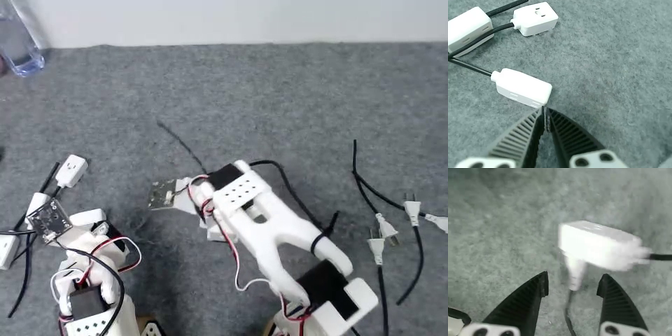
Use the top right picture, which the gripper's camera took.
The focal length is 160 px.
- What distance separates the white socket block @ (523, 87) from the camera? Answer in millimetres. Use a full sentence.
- The white socket block @ (523, 87) sits 144mm from the camera.
